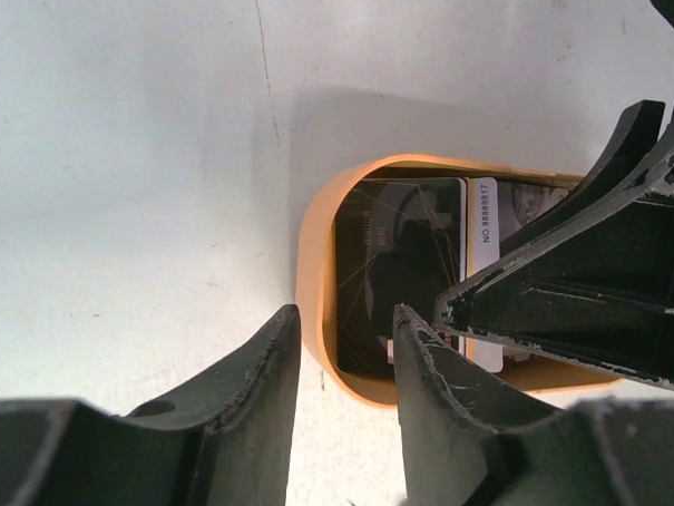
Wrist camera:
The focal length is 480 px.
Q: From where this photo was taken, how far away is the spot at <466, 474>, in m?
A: 0.054m
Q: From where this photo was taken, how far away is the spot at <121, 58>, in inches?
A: 7.3in
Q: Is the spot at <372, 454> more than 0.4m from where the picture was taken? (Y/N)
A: N
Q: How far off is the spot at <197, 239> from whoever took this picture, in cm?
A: 20.1cm
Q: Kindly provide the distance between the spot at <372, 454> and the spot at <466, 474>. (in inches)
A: 7.8in
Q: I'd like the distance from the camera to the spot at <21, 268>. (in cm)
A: 18.1cm
